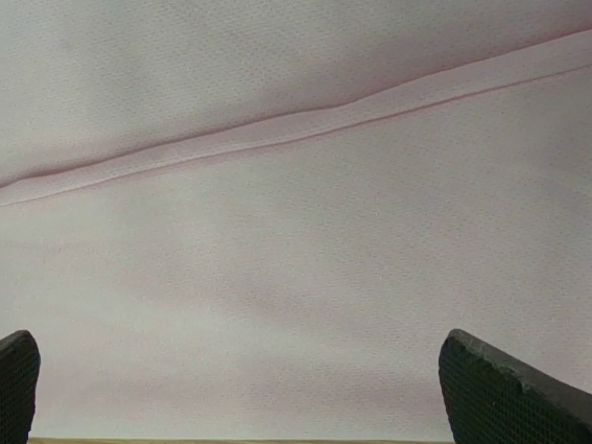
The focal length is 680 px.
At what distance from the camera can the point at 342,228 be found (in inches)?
8.44

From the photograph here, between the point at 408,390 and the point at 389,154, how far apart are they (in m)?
0.084

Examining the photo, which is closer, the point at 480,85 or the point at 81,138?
the point at 480,85

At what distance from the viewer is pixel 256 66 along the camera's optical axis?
0.202m

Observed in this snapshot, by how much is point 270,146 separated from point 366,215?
37mm

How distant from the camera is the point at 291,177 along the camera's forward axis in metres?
0.212

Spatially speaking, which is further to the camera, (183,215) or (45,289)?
(45,289)

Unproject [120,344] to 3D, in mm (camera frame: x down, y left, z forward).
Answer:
(49, 70, 261)

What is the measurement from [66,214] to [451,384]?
0.158m

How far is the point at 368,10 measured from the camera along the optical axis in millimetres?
187

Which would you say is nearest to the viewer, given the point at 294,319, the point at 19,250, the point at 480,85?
the point at 480,85

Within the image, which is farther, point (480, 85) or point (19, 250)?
point (19, 250)

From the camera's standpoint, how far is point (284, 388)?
0.807ft

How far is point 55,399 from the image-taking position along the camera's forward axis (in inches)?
11.22

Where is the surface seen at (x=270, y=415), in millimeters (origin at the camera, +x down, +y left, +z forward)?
(74, 10, 253)

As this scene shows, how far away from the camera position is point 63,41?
216mm

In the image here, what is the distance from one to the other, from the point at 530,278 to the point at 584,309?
18 mm

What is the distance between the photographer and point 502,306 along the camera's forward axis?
210mm

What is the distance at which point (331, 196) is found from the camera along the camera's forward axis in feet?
0.693

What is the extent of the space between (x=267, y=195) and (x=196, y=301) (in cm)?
5.2

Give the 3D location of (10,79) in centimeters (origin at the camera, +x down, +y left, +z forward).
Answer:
(-4.9, 9.9, 22.8)

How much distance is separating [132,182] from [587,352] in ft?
0.509

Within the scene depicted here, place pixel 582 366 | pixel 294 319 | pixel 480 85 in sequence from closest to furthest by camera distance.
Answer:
1. pixel 480 85
2. pixel 582 366
3. pixel 294 319
